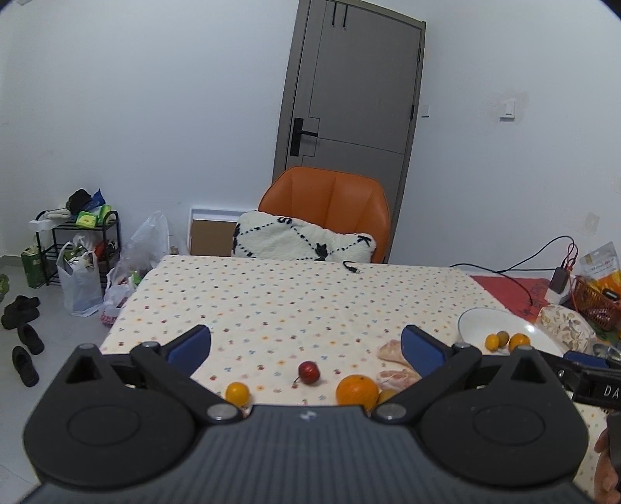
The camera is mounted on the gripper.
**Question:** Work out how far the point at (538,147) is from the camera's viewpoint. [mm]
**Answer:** 808 mm.

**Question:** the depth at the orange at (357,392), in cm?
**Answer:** 26.1 cm.

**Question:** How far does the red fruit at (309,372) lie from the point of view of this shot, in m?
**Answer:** 0.294 m.

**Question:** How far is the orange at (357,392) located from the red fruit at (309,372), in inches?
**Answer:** 2.3 in.

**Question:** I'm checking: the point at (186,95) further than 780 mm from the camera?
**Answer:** Yes.

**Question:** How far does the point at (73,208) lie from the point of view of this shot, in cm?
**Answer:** 135.4 cm.

